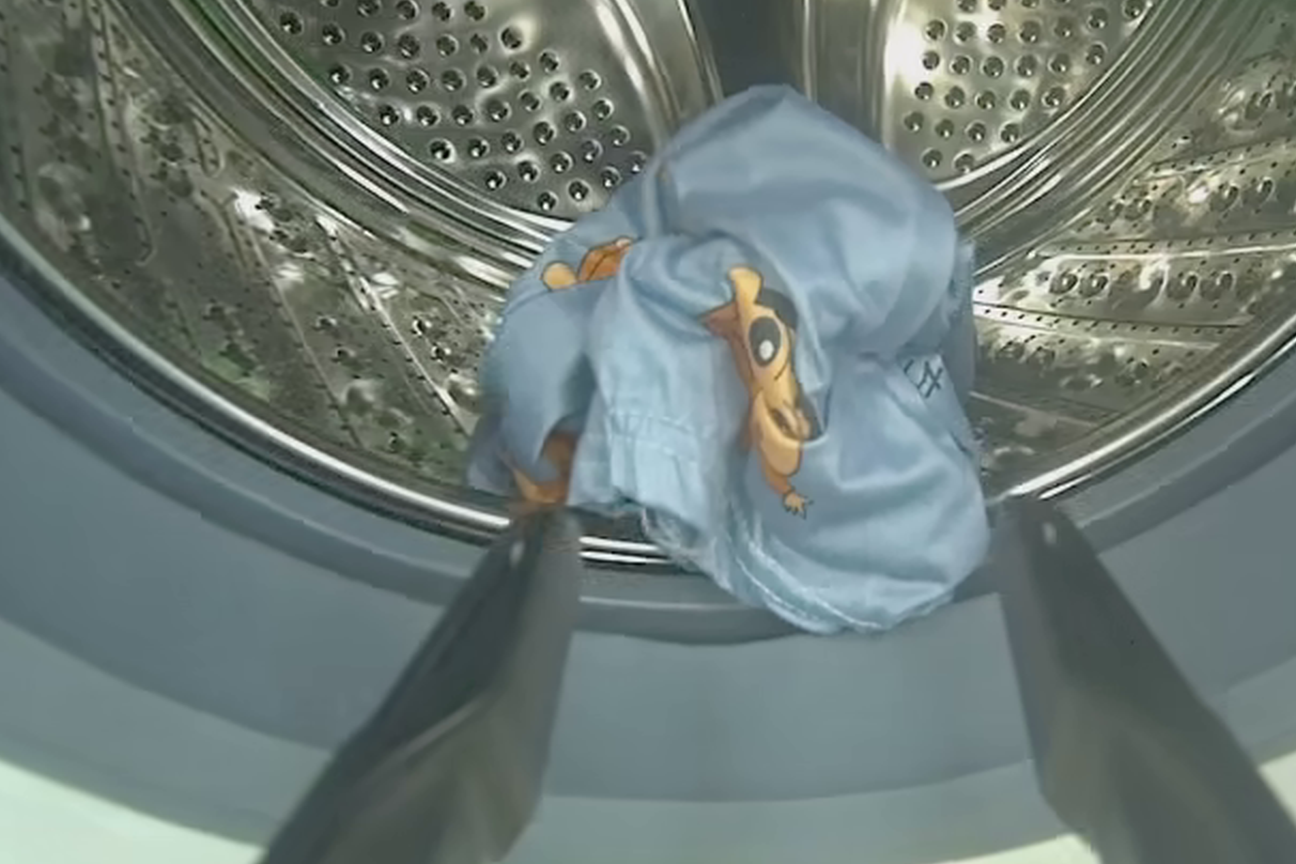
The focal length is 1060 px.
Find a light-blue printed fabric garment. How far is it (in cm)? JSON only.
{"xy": [726, 358], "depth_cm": 19.8}
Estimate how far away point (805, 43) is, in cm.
46.7
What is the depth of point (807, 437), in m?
0.196
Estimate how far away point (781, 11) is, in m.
0.457
